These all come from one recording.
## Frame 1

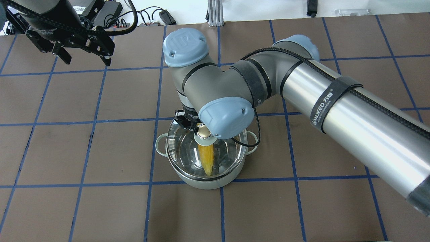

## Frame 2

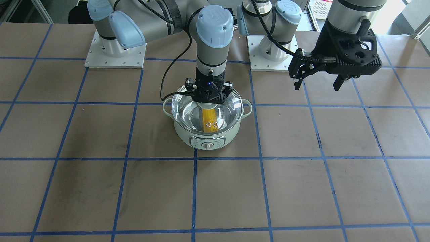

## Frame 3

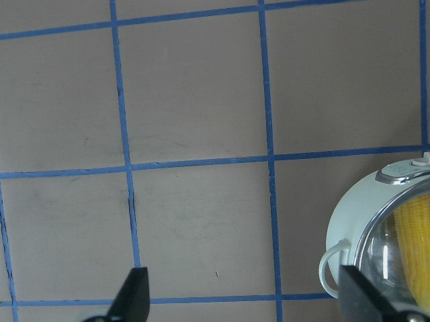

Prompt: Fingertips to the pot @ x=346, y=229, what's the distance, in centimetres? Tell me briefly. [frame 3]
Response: It's 30.3cm.

